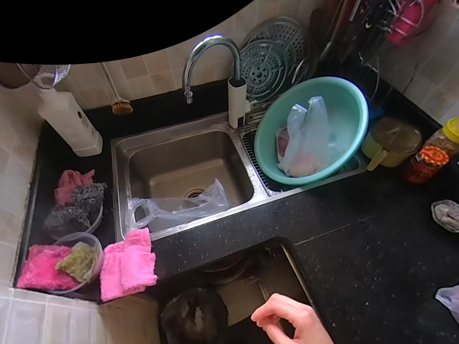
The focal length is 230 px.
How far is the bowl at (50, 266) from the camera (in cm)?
53.7
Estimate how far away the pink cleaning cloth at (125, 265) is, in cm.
56.9
